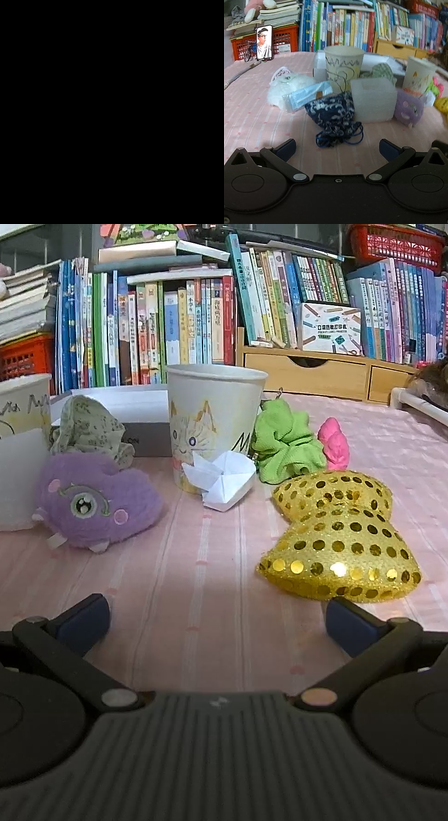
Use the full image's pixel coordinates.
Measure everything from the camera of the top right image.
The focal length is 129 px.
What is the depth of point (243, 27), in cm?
38.9
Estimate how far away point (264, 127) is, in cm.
17.3
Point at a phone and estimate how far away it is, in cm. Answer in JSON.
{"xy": [264, 45], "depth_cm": 43.7}
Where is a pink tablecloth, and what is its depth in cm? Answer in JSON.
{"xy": [244, 117], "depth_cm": 18.5}
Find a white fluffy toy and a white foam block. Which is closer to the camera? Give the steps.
White fluffy toy: pixel (284, 86), depth ≈ 20.7 cm
White foam block: pixel (373, 100), depth ≈ 16.9 cm
Comparison: 16.9 < 20.7
Closer to the camera: white foam block
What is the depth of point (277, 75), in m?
0.245
